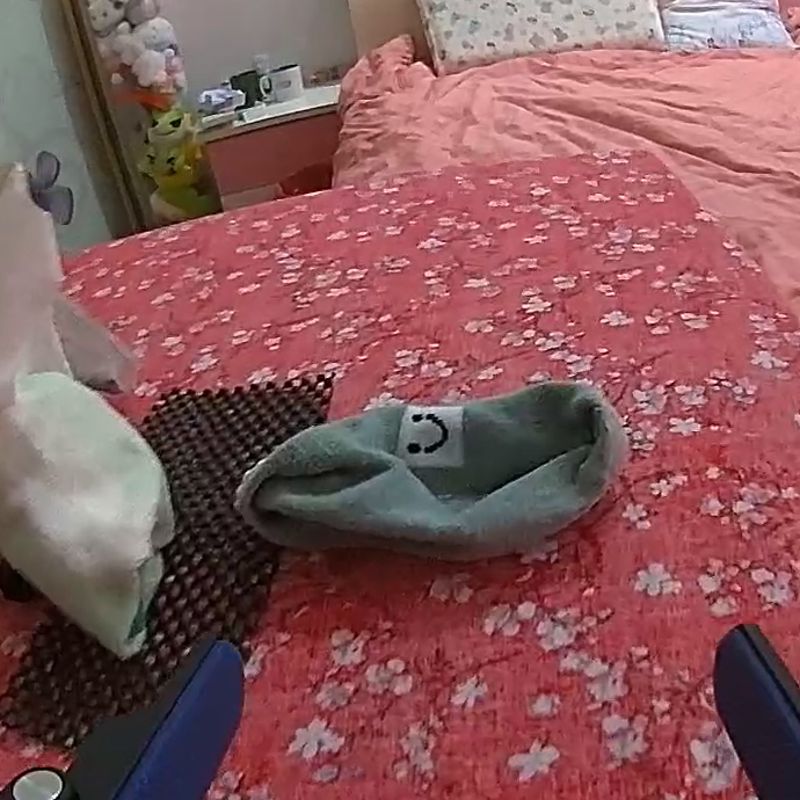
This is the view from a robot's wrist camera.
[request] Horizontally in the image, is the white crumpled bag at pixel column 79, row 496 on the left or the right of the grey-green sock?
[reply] left
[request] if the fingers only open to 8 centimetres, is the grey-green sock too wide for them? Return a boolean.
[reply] False
